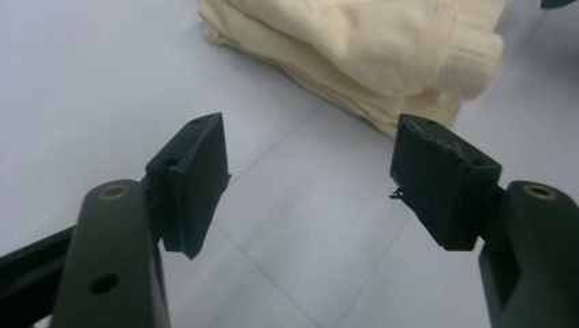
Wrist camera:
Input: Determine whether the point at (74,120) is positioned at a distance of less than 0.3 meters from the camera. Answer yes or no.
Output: Yes.
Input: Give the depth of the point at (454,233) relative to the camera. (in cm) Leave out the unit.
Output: 8.3
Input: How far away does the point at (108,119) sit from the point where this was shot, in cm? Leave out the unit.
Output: 17.8
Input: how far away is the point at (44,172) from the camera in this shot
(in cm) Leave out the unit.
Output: 15.6
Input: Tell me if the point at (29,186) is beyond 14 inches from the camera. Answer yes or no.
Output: No.
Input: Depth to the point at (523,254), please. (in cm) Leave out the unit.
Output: 5.9
